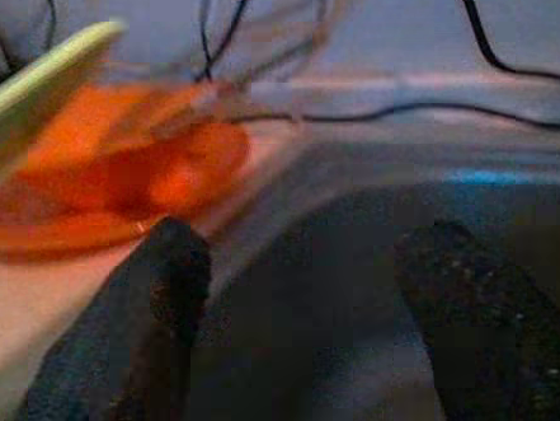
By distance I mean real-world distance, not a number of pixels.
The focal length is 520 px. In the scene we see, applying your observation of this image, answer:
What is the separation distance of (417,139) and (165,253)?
1.125ft

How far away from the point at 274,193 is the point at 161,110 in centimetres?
12.5

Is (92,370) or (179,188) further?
(179,188)

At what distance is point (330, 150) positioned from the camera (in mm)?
407

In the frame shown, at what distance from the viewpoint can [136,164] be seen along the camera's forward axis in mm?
318

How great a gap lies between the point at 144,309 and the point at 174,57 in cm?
47.2

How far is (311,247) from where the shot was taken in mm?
334

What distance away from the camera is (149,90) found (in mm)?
429

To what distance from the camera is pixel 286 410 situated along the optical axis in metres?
0.320

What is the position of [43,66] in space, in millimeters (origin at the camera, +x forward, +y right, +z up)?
(144, -69, 42)

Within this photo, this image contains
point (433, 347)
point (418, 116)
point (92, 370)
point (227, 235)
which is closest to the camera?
point (92, 370)

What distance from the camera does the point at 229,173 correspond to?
0.368m

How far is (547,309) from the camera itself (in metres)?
0.071

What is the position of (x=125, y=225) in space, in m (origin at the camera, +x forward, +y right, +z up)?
(0.327, -0.101, -0.010)

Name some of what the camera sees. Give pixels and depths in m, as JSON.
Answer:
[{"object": "orange dishes", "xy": [106, 174], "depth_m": 0.313}]

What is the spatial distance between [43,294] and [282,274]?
136 mm

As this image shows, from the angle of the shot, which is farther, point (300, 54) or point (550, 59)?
point (300, 54)

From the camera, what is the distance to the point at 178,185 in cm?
36.3
